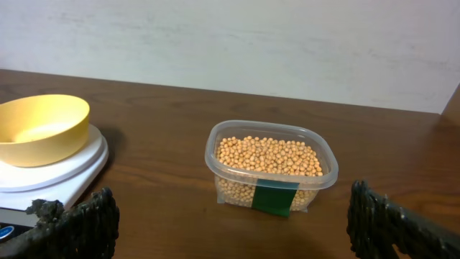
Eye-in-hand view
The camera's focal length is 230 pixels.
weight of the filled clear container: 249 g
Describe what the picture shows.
A clear plastic container full of small round tan pieces sits on a dark brown wooden table in front of a pale wall, with a yellow bowl on a white object at the left and black gripper fingers at the lower edges.
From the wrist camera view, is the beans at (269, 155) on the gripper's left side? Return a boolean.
false
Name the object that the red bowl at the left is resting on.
The bowl is yellow, and it rests on a white object.
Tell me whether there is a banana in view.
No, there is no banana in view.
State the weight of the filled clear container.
The filled clear container weighs 249 g.
